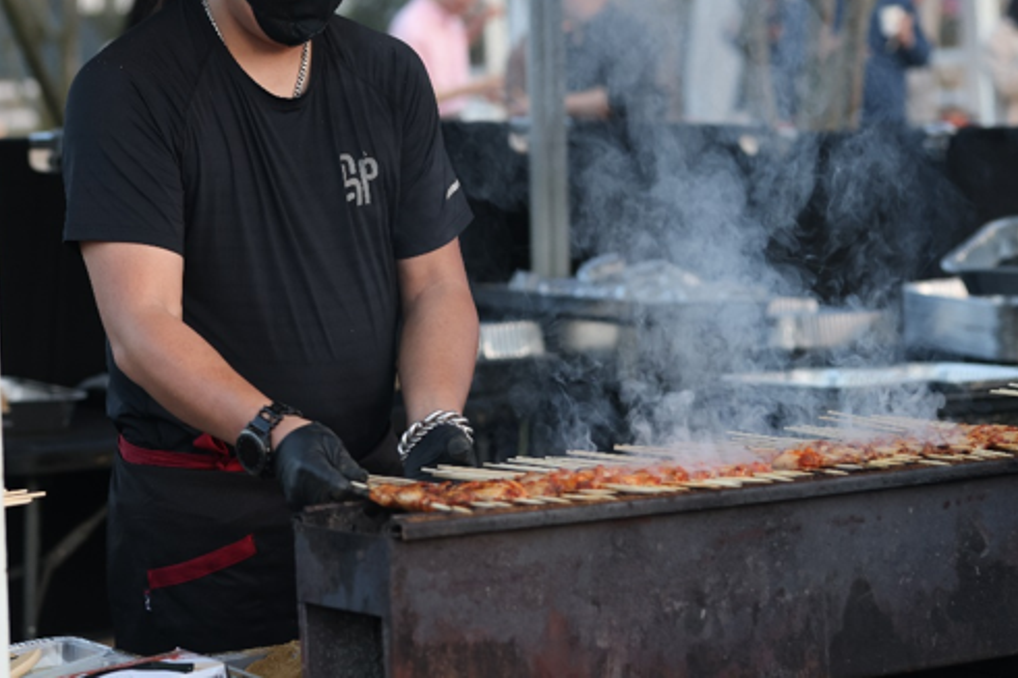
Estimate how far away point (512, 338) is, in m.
5.141
